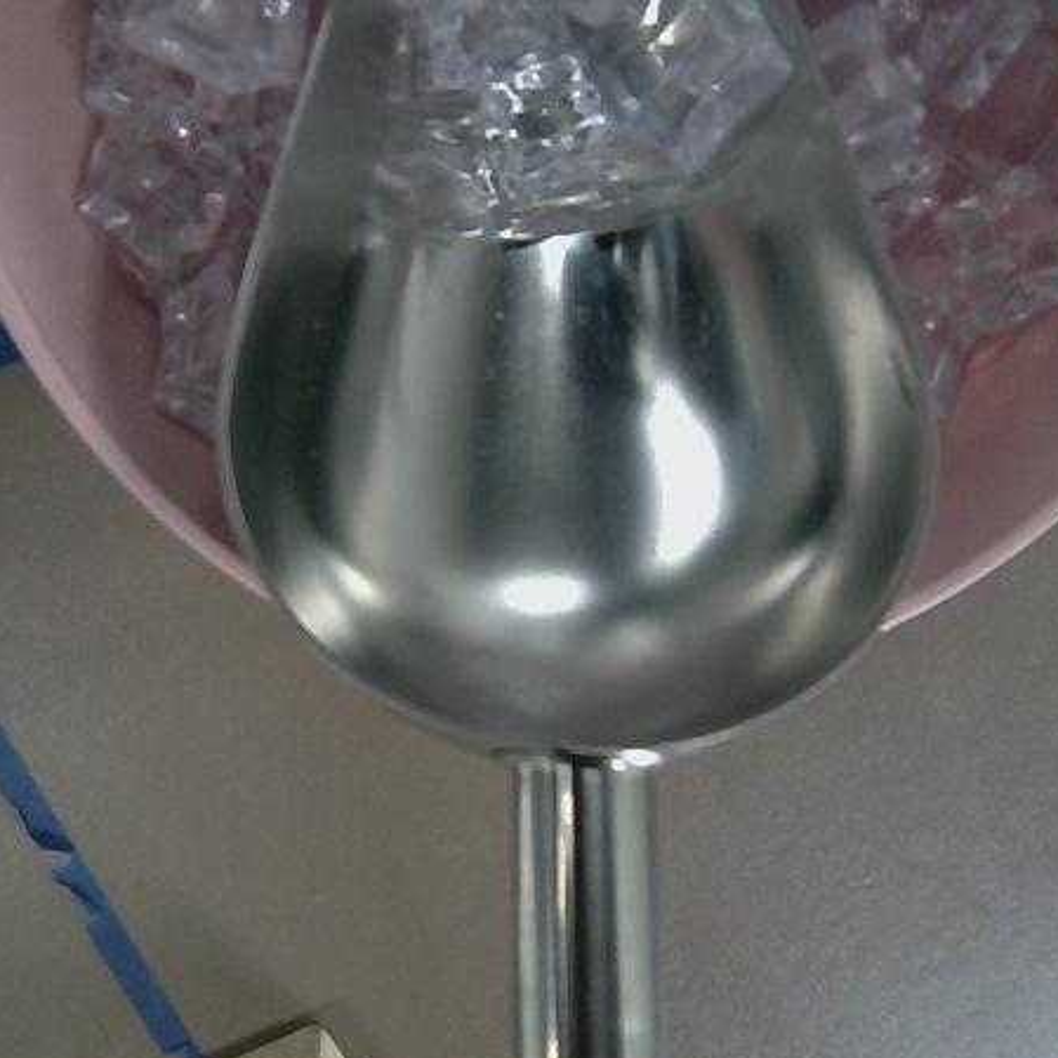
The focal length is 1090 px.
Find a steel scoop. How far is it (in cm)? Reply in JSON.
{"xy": [587, 493], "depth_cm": 14.5}
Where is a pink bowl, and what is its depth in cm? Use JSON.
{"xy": [1054, 406], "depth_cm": 18.7}
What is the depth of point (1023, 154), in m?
0.194
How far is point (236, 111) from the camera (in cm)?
18.5
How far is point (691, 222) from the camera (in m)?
0.157
